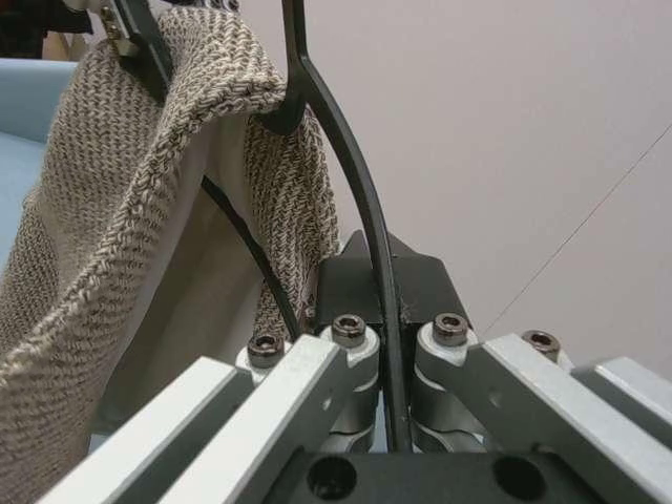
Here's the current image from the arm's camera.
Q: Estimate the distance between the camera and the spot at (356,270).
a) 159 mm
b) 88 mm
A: a
